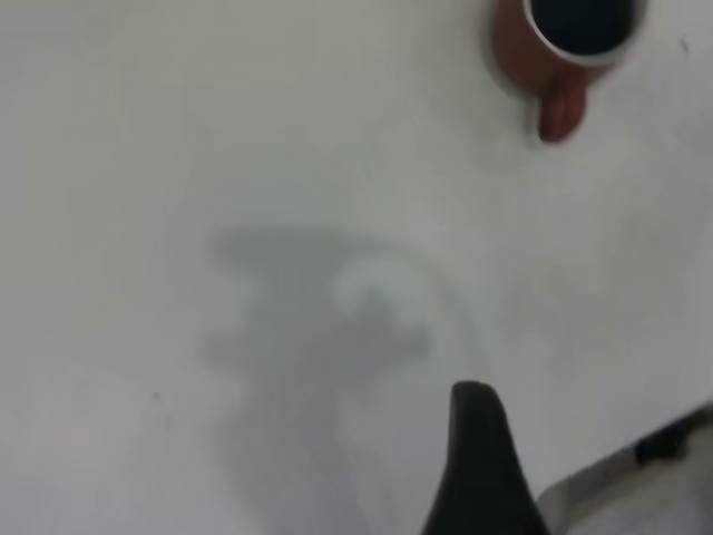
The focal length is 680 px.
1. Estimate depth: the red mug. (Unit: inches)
18.4 in
